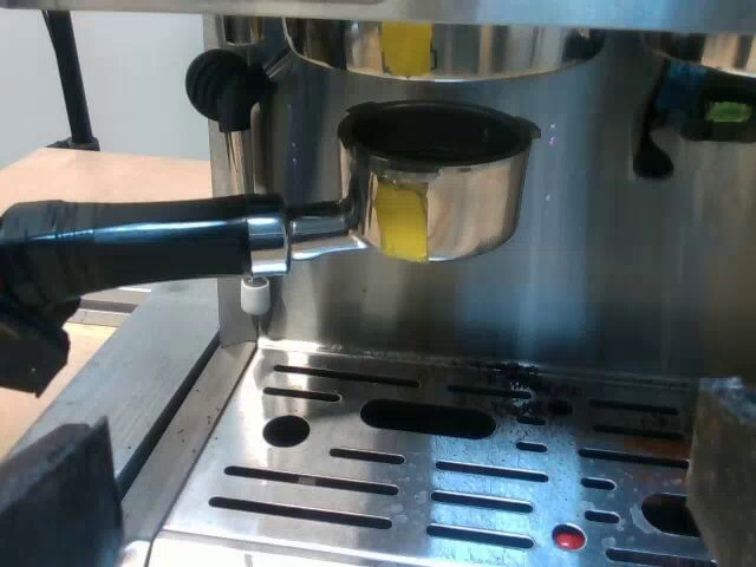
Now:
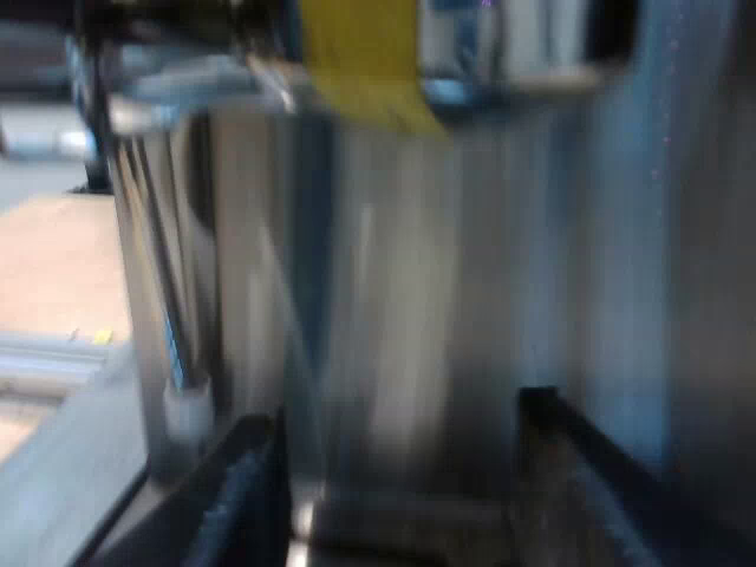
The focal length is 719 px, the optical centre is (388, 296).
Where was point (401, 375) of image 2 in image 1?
[389, 299]
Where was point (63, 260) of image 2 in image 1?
hidden
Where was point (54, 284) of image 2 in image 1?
hidden
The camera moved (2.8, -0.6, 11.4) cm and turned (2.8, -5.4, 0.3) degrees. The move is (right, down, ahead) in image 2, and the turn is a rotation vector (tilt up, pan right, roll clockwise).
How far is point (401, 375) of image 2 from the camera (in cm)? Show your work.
In image 1: (389, 299)
Lens distortion: small
Corrected for the turn = (389, 299) rotated by (-2.8, 5.4, -0.3) degrees = (457, 334)
Disparity in x = 457 - 401 = 56 px
Pixels from centre = 457 - 388 = 69 px
Depth = (focal length * move right - pixels from centre * move ahead) / disparity = (719 * 2.8 - 69 * 11.4) / 56 = (2013.2 - 786.6) / 56 = 1226.6 / 56 = 21.9 cm
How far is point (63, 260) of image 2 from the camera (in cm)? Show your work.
In image 1: hidden, so can't triangulate
Depth: about 49.3 cm
